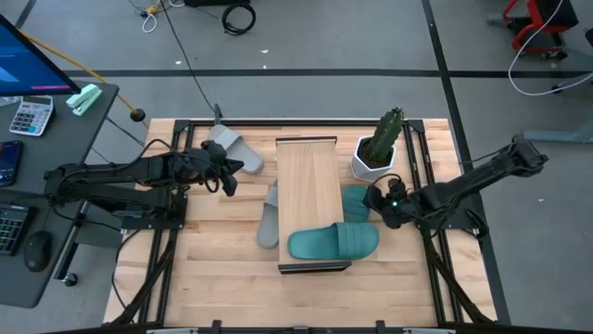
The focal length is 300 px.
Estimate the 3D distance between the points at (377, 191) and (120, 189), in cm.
74.3
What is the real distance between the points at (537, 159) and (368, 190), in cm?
42.2
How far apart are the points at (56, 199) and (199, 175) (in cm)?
34.3
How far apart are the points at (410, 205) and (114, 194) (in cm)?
81.6
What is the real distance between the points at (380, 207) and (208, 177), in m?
0.517
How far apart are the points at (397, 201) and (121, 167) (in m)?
0.745
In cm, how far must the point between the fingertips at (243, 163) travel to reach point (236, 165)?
3.7
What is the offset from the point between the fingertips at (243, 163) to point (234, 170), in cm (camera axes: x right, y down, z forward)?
-1.9, 1.9, -3.0
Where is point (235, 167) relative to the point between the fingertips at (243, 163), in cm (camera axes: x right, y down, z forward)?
-1.5, 1.1, -3.9
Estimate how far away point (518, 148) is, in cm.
74.6
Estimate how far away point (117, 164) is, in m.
0.719
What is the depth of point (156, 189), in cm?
90.3
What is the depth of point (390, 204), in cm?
87.8
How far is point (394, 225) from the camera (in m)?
0.780
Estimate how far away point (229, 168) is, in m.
0.831
